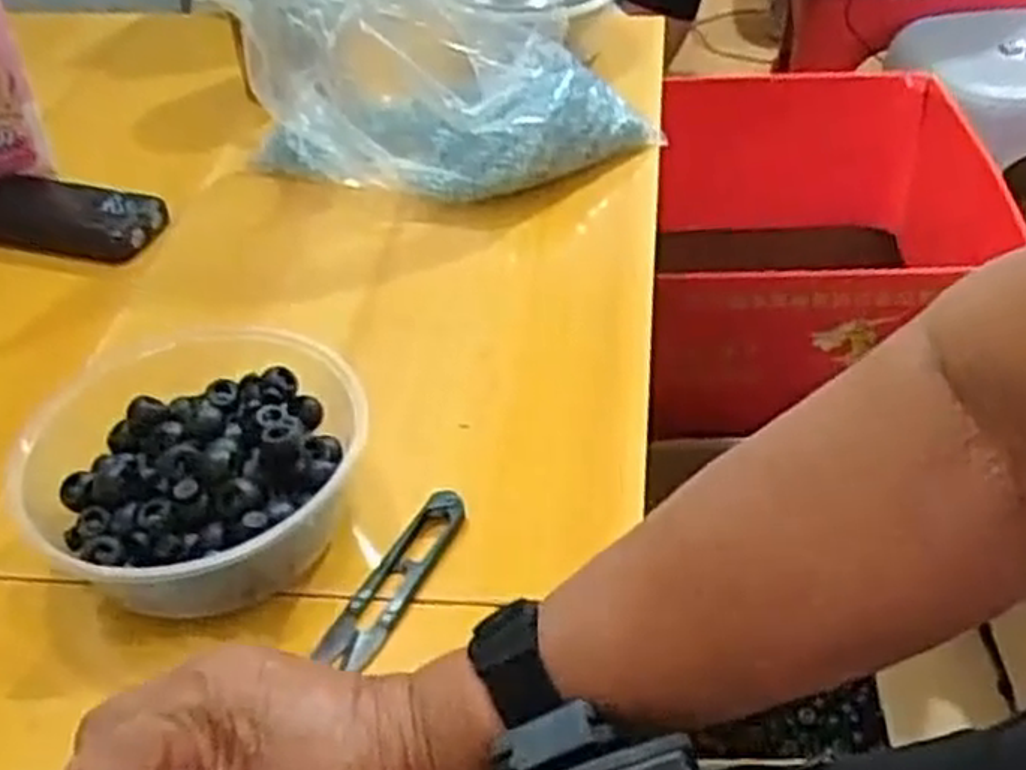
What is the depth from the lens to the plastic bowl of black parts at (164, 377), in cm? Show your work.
Opposite edges: (7, 474), (353, 474)
Actual size parallel to the image plane ≈ 14.8 cm
Apparent size = 353 - 7 = 346 px
Focal length ≈ 1080 px
Depth = focal length · actual size / apparent size = 1080 · 14.8 / 346 = 46.2 cm
